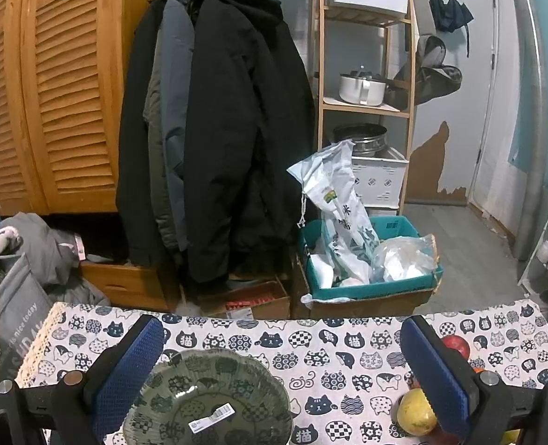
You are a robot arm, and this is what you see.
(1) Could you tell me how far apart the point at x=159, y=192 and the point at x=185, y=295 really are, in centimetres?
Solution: I get 51.6 centimetres.
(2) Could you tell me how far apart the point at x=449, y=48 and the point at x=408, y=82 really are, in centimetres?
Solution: I get 100.9 centimetres.
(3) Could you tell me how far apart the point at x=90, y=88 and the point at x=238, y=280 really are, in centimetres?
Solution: I get 75.2 centimetres.
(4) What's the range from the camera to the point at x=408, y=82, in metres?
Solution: The camera is 0.740 metres from the point at x=408, y=82.
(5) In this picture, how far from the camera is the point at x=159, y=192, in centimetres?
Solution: The camera is 62.3 centimetres from the point at x=159, y=192.
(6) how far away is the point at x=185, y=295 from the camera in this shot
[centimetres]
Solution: That's 100.8 centimetres.
